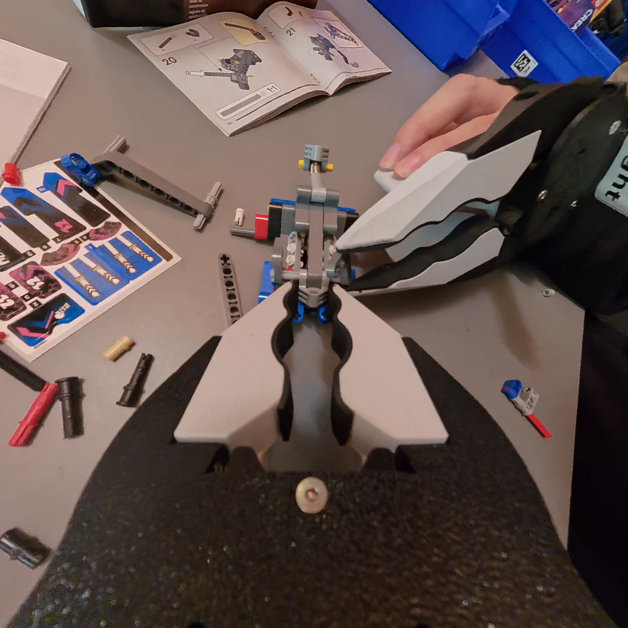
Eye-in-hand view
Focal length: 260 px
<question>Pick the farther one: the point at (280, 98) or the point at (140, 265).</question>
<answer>the point at (280, 98)</answer>
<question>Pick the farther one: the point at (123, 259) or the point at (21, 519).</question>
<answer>the point at (123, 259)</answer>
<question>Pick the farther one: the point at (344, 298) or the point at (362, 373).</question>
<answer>the point at (344, 298)</answer>
